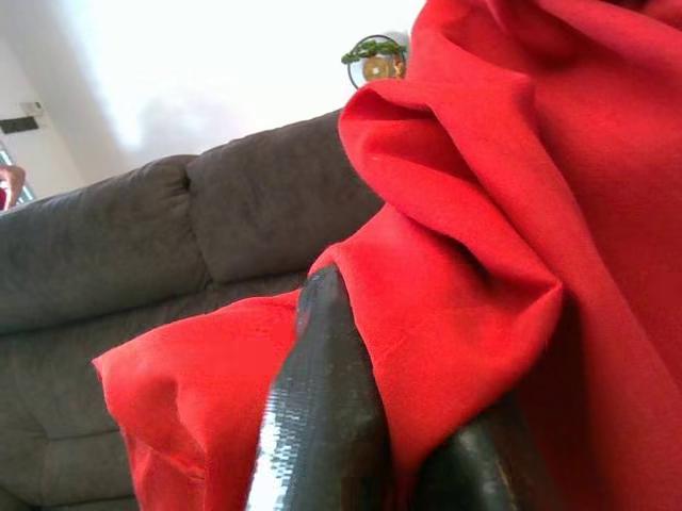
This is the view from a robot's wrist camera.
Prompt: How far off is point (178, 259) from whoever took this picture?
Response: Approximately 67.2 cm

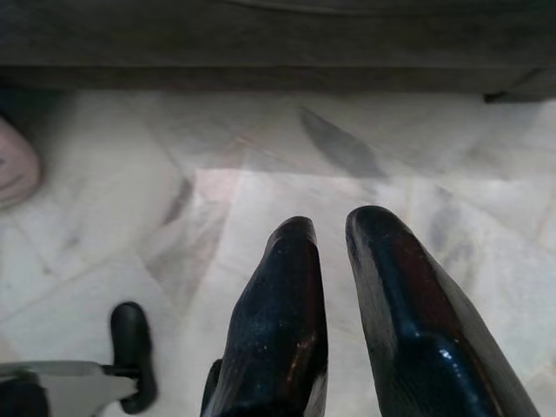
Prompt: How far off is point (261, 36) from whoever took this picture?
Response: Approximately 39.7 cm

